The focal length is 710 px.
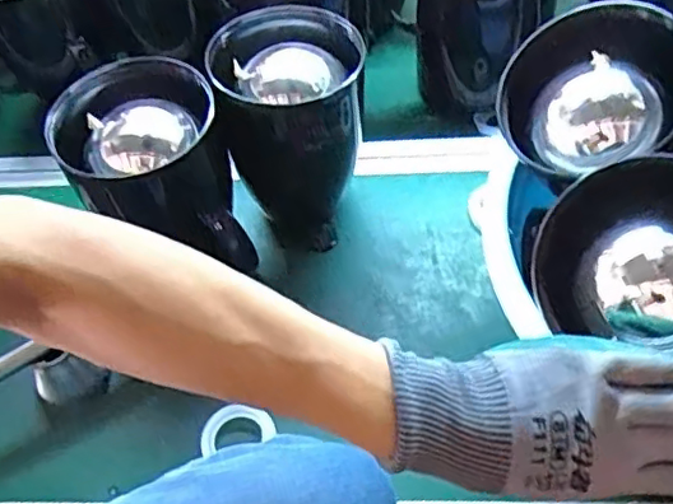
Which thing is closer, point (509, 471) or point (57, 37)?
point (509, 471)

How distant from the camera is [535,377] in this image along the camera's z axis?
0.38 metres

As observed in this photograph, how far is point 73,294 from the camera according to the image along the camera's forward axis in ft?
1.06

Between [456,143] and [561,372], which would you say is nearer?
[561,372]

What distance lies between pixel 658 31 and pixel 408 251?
0.927 ft

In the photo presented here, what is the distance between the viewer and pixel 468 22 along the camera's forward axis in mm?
751

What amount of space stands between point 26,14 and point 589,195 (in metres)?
0.60

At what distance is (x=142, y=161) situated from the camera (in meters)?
0.57

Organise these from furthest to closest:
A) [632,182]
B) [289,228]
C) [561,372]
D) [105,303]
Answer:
[289,228] > [632,182] > [561,372] > [105,303]

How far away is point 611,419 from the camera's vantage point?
36.4 cm

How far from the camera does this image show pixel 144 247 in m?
0.35

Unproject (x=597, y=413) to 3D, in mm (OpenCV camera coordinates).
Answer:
(131, 80, 365)

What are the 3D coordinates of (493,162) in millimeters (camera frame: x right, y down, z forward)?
(162, -93, 724)

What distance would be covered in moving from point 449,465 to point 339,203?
354 millimetres

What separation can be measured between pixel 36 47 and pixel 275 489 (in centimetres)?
57.4

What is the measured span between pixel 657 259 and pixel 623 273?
2.0 centimetres

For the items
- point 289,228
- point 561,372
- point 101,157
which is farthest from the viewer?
point 289,228

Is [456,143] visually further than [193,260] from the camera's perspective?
Yes

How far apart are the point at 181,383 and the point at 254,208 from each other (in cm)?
42.1

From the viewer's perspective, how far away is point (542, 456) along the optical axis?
37.3 cm

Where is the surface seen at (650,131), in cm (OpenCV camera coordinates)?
(21.1, -8.1, 47.3)

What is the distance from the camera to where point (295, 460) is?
0.44m

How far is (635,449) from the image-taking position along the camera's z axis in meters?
0.37
